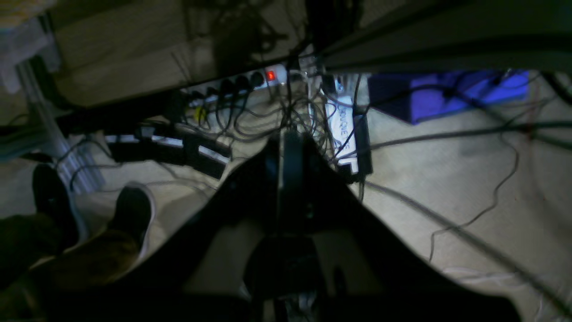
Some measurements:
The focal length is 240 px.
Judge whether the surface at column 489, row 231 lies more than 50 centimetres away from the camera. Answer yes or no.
Yes
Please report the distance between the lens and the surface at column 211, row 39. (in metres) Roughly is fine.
Roughly 0.59 metres
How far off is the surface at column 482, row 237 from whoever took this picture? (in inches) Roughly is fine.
Roughly 31 inches
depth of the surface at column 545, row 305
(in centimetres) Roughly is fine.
Roughly 87 centimetres
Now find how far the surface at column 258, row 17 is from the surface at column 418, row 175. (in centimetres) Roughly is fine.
Roughly 61 centimetres
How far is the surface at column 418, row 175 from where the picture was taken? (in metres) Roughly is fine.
Roughly 0.72 metres
